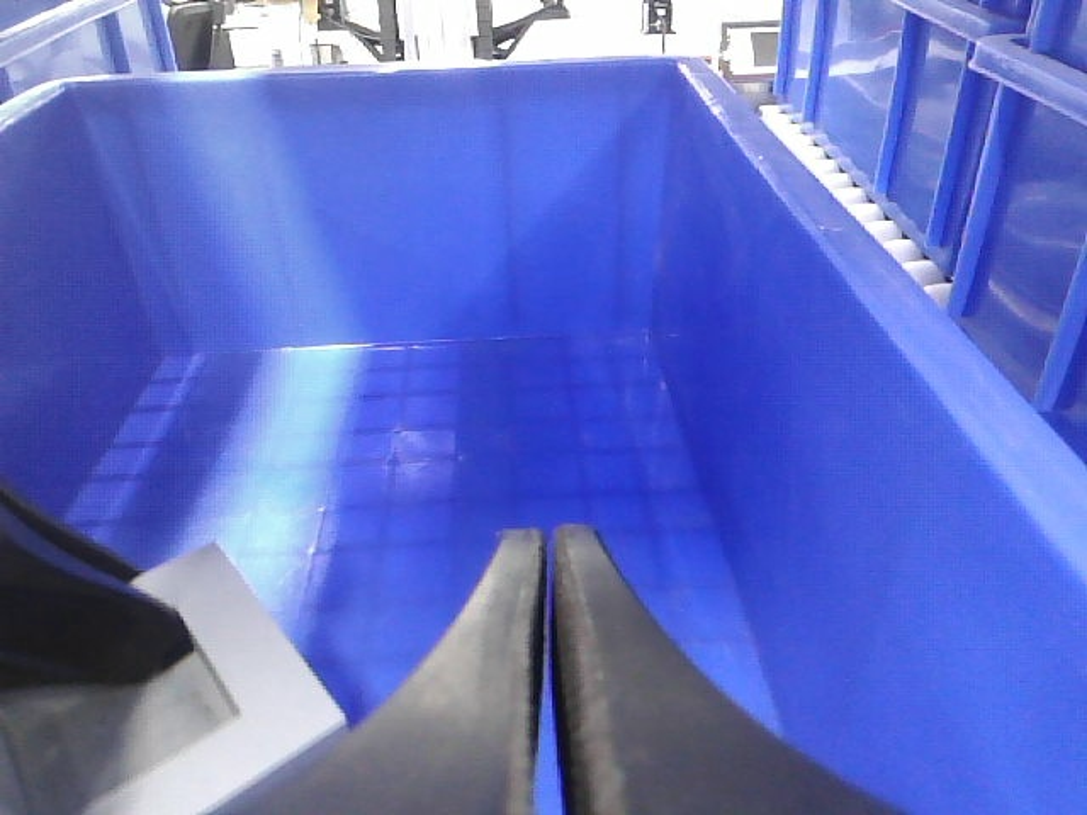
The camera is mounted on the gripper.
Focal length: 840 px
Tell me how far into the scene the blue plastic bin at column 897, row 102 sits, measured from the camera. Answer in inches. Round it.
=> 25 inches
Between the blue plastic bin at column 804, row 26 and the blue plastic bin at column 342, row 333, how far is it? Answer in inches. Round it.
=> 24 inches
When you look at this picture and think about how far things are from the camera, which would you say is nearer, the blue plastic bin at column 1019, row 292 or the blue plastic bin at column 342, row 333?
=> the blue plastic bin at column 1019, row 292
